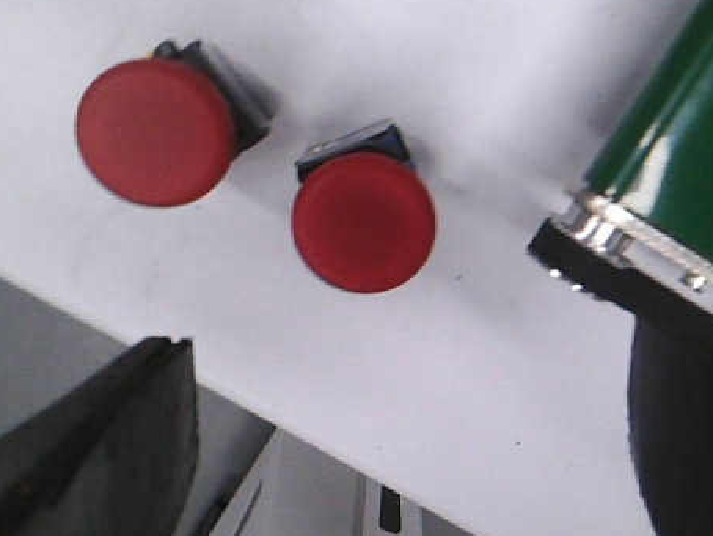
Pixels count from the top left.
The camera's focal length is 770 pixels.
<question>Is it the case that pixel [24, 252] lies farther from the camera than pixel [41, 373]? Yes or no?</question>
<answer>No</answer>
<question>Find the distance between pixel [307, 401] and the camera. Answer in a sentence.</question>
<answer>The camera is 29.5 centimeters from pixel [307, 401].</answer>
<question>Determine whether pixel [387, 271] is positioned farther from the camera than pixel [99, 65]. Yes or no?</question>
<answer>No</answer>
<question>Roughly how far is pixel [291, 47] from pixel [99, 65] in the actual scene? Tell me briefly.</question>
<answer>Just about 6.3 centimeters.</answer>
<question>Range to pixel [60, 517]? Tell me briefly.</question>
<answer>Roughly 7.7 centimeters.</answer>
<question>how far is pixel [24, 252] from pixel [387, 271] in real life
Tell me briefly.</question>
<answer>Roughly 14.4 centimeters.</answer>
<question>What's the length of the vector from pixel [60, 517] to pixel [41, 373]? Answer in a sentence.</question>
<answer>I get 112.5 centimeters.</answer>
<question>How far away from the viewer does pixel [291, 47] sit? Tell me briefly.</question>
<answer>25.7 centimeters from the camera.</answer>
